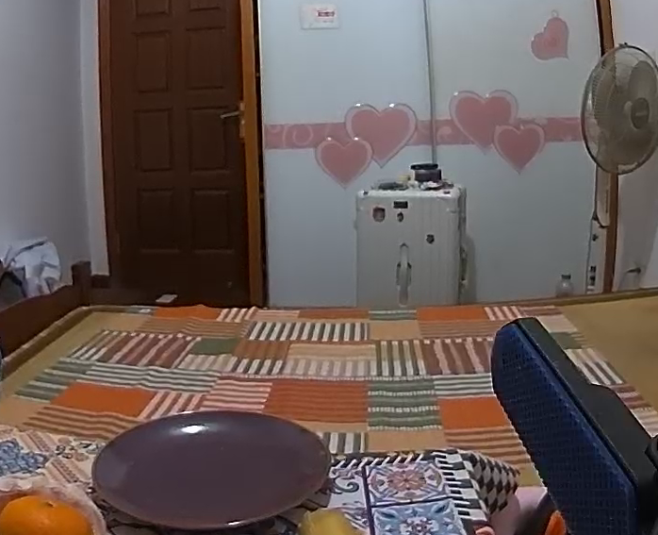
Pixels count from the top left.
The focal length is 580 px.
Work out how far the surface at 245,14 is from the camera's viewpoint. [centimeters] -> 218.1cm
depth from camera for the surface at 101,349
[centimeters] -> 126.6cm
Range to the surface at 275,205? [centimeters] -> 237.2cm
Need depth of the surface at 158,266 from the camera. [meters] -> 3.048m
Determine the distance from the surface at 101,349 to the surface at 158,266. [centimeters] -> 183.5cm
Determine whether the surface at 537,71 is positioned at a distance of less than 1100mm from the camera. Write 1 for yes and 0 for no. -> 0
